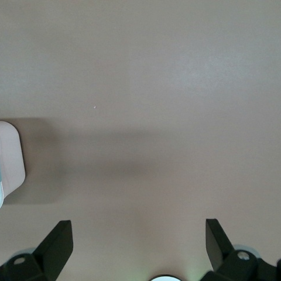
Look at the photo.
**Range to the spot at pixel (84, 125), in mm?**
637 millimetres

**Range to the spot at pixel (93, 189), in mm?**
671 millimetres

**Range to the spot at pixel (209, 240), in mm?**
148 millimetres

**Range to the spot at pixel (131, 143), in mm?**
631 millimetres

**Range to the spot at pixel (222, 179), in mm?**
619 millimetres

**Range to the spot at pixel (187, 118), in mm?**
599 millimetres

